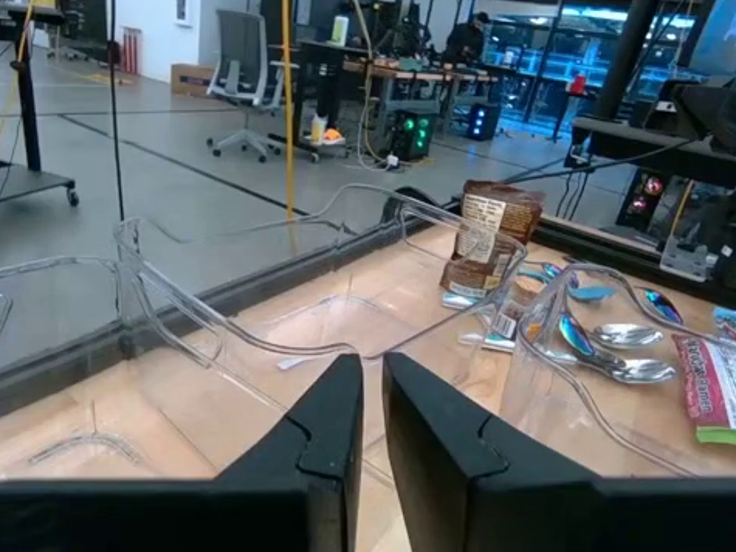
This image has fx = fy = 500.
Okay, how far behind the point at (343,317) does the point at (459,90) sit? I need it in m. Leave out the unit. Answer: 5.11
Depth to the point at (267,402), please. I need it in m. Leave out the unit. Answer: 0.32
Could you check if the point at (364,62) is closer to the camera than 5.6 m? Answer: Yes
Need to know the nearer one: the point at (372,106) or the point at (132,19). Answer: point at (372,106)
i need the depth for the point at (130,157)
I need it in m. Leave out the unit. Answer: 3.63
